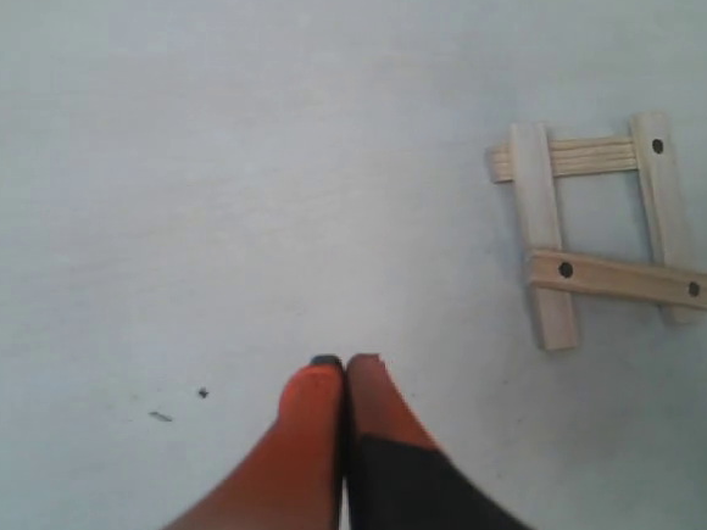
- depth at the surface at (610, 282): 0.290 m
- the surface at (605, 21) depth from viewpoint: 0.334 m
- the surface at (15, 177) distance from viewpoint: 0.230 m
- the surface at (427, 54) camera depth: 0.295 m
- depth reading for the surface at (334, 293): 0.263 m
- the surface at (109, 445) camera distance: 0.228 m
